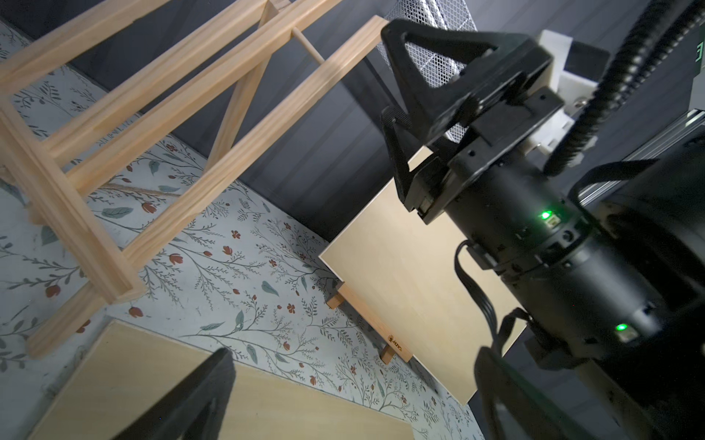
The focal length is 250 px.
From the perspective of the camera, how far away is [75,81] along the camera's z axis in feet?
1.125

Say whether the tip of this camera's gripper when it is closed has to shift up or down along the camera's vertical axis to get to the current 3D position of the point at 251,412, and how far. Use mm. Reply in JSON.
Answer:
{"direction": "down", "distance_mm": 133}

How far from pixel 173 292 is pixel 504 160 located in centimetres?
32.7

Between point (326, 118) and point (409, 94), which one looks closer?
point (409, 94)

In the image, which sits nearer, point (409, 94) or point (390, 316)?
point (409, 94)

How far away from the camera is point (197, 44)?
0.645ft

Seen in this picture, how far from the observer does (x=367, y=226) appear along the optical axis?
0.451 m

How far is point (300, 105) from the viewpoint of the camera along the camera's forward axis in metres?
0.197

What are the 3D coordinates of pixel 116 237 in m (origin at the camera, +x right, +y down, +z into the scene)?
(-0.247, 0.017, 0.258)

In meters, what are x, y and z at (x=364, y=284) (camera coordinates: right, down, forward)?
(0.021, 0.112, 0.458)

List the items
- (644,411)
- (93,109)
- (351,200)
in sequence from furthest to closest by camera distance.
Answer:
1. (351,200)
2. (93,109)
3. (644,411)

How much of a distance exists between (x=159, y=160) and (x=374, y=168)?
1.346 feet

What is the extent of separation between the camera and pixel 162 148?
38.8cm

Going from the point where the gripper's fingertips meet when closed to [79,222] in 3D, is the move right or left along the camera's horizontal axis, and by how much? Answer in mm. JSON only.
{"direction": "left", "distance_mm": 175}

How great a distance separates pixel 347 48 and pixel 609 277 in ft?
0.717

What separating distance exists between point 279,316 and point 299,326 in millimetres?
36

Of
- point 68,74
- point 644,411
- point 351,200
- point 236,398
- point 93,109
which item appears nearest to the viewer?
point 644,411

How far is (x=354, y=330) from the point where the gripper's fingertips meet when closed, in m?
0.413

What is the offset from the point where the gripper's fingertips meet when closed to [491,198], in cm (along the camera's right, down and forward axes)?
(7.4, -6.1, 3.6)

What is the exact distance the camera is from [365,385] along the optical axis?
0.408 m

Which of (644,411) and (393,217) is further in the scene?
(393,217)

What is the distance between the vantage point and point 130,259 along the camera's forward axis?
0.580 feet

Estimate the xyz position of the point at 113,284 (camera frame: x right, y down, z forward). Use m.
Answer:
(-0.150, 0.038, 0.155)

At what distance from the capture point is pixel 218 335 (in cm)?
27.8

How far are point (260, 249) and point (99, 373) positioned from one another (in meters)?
0.243

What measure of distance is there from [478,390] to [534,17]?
647 millimetres

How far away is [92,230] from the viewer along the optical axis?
0.533 ft
